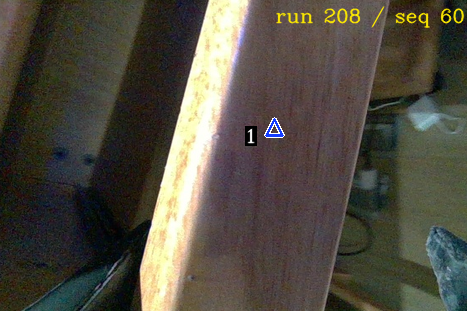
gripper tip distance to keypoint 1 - 4.3 cm
